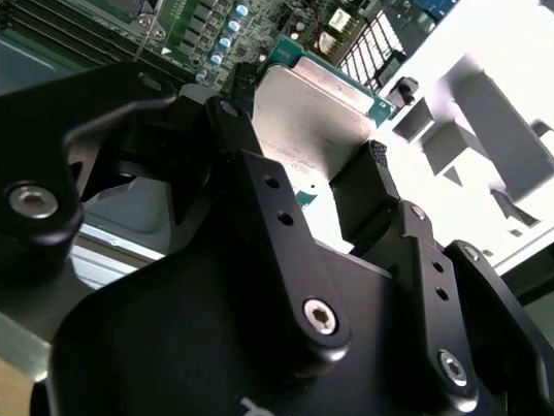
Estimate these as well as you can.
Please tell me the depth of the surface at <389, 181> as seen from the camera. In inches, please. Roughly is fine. 6in
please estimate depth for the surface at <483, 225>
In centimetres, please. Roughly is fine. 46cm
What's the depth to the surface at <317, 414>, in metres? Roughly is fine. 0.06m
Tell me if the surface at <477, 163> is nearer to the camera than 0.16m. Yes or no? no
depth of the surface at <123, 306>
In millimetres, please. 62mm
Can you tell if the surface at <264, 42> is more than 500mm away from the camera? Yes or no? no
